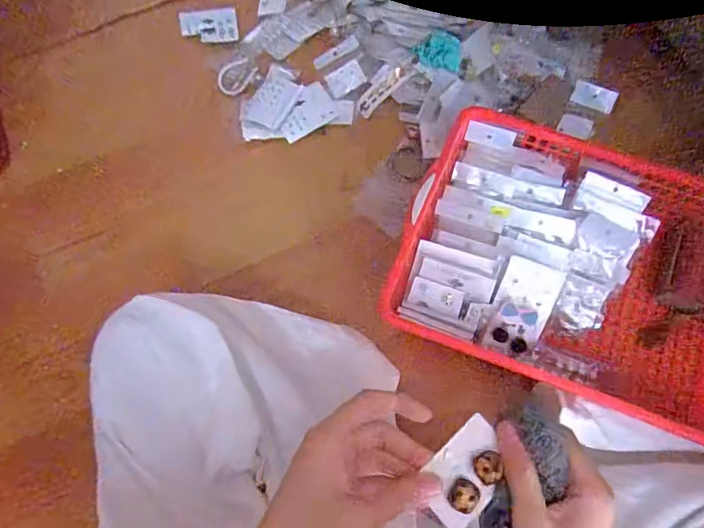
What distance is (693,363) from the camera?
0.526 meters

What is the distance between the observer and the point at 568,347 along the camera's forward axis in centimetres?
54.8

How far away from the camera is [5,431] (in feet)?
2.069

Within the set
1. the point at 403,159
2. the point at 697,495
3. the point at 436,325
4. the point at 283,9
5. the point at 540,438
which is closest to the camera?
the point at 540,438

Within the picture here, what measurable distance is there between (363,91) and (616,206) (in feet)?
1.242

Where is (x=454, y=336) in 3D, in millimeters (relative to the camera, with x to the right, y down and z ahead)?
(114, 80, 529)

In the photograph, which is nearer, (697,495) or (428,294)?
(697,495)

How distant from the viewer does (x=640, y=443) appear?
46.1 cm

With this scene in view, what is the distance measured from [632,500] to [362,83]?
60.2cm

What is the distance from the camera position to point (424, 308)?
1.778 ft

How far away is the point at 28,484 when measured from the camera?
0.628 m

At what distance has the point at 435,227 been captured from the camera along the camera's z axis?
1.820ft

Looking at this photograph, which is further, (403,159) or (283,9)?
(283,9)

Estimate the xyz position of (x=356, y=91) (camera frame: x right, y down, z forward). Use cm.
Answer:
(0.7, -25.1, 70.5)

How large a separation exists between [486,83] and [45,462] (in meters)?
0.766

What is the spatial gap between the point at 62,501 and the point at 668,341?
0.768 m

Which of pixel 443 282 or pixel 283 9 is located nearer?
pixel 443 282

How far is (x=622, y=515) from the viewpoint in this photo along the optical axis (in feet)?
1.346

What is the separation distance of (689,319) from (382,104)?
483 millimetres

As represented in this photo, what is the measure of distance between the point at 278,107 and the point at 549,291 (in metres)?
0.447

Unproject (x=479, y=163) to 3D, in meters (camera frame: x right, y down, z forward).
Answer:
(0.162, -0.127, 0.603)

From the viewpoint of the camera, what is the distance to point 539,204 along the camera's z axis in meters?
0.590

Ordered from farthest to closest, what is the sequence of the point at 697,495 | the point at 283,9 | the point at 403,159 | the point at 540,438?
1. the point at 283,9
2. the point at 403,159
3. the point at 697,495
4. the point at 540,438
